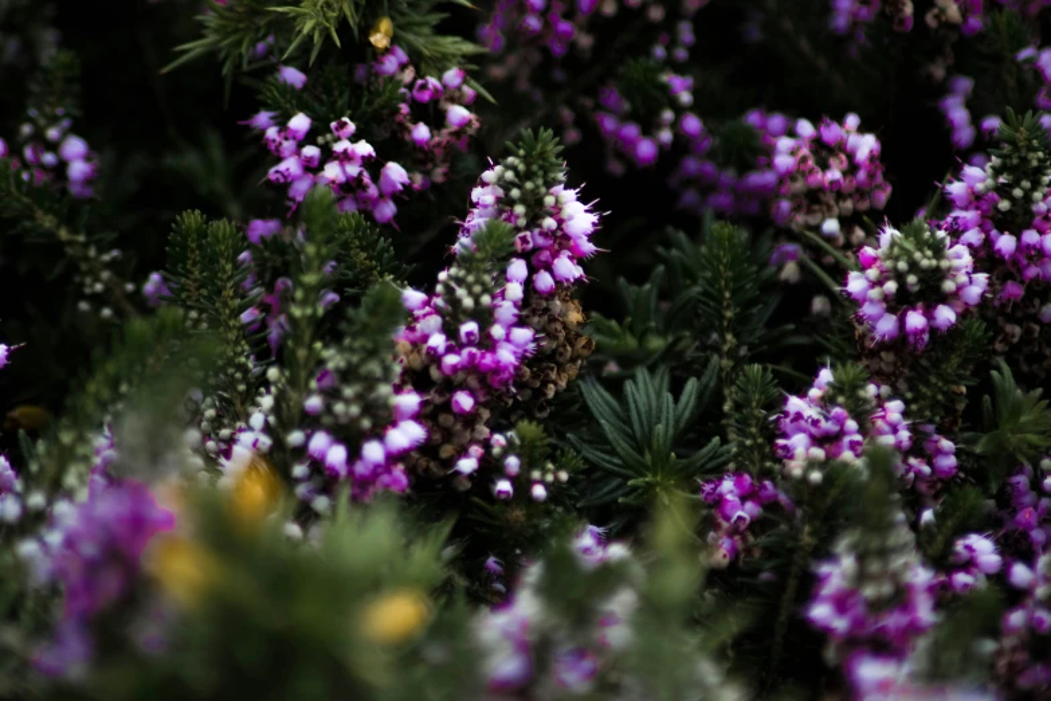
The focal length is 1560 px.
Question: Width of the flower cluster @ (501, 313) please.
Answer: roughly 41 millimeters

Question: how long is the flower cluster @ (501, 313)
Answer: roughly 77 millimeters

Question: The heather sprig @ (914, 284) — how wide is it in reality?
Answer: roughly 27 millimeters

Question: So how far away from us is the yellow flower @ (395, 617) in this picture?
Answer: roughly 253 millimeters

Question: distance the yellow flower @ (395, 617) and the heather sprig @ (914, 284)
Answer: roughly 147 millimeters

